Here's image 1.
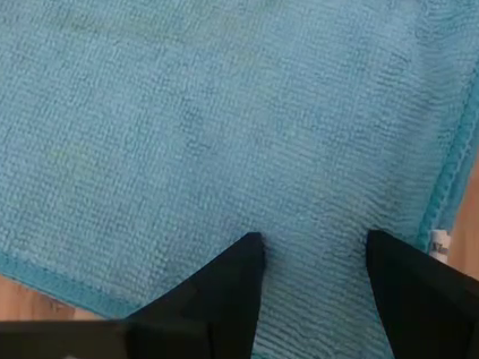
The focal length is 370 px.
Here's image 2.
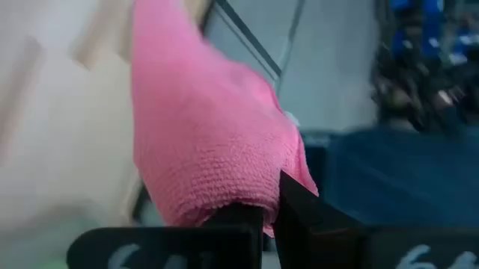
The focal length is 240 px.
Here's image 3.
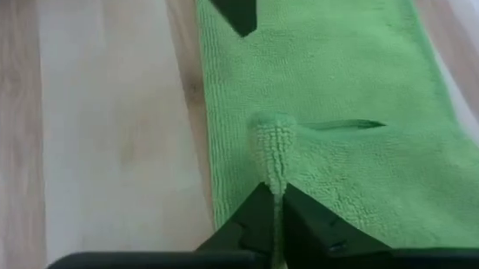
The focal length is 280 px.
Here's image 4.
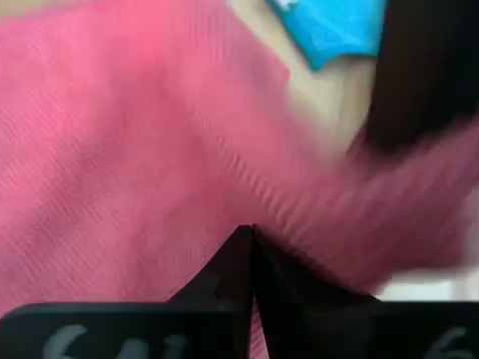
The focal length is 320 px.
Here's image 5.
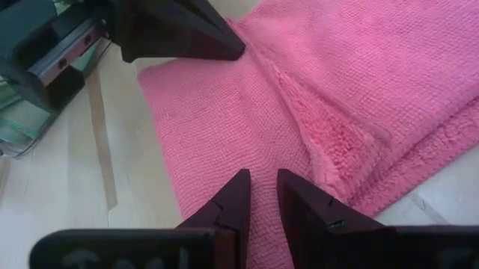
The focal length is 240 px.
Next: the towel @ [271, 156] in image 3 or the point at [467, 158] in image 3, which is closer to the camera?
towel @ [271, 156] in image 3
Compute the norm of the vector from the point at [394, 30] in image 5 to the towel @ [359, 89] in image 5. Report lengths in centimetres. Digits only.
4.2
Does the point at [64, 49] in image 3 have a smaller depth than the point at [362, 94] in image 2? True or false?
True.
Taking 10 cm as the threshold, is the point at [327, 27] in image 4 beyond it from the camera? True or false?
True.
